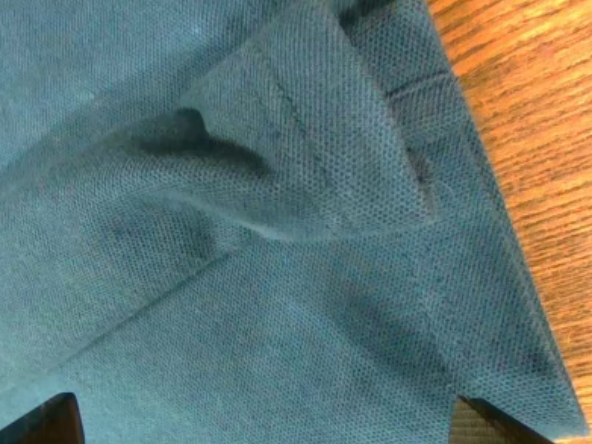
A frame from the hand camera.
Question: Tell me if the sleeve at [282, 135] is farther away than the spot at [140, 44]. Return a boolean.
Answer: False

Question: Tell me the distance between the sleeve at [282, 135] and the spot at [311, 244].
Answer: Roughly 32 mm

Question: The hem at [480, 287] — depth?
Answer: Roughly 125 mm

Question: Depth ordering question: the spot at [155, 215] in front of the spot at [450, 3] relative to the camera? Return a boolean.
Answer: False

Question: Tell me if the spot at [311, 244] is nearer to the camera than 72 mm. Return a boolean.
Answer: False

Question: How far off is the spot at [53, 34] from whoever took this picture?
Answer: Roughly 144 mm

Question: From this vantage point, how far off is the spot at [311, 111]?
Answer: Roughly 113 mm

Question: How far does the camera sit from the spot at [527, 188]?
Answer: Roughly 119 mm

